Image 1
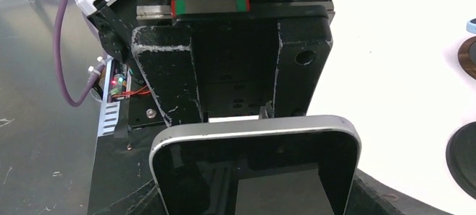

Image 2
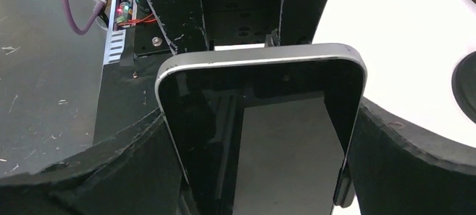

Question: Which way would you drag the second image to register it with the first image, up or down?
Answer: down

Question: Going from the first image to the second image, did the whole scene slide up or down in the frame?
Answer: up

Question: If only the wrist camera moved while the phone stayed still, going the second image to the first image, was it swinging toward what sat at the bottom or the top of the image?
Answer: the top

